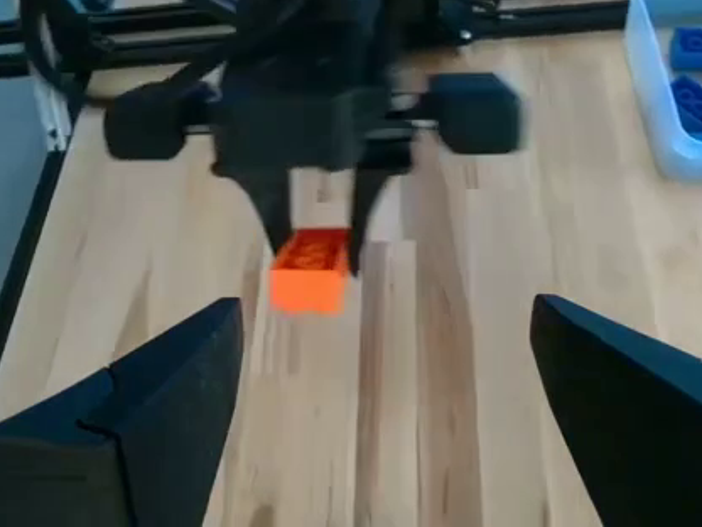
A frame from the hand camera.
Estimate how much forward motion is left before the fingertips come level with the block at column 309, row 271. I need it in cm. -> That'd be 14.8 centimeters.
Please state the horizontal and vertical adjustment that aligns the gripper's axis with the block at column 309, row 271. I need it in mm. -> It's 27 millimeters left and 60 millimeters down in the gripper's frame.
